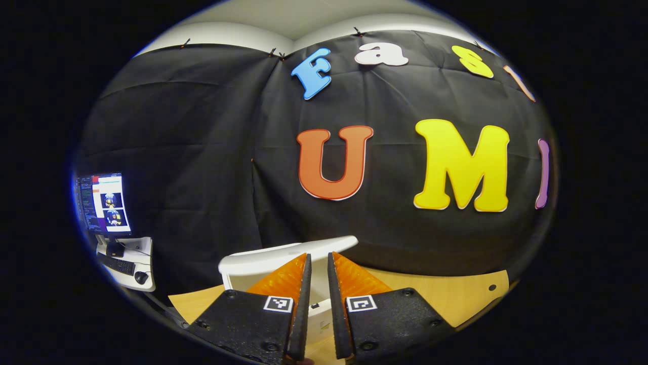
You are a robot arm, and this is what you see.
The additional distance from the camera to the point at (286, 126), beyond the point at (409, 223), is 9.1 inches.
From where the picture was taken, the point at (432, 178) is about 15.8 inches away.
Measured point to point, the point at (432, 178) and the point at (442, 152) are 3.8 inches apart.
